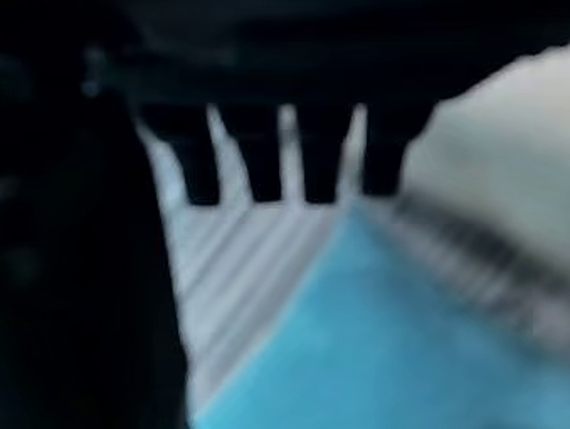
### What's the distance from my viewpoint to pixel (157, 56), in centimetres?
5.9

### What's the distance from my viewpoint to pixel (495, 396), in centimetres?
40.2

### What's the distance from my viewpoint to pixel (165, 15), in centimetres?
5.4

### What's the distance from my viewpoint to pixel (158, 307), in centimetres?
6.1

### What's the distance from my viewpoint to pixel (495, 64), in centimetres?
6.5

